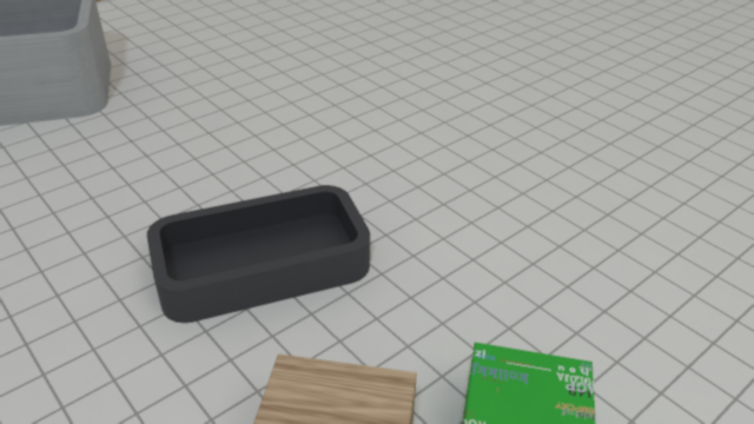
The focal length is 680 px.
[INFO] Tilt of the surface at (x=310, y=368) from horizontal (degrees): 0
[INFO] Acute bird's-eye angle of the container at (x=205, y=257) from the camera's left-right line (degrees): 20
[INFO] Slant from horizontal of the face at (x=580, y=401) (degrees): 0
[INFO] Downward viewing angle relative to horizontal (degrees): 38
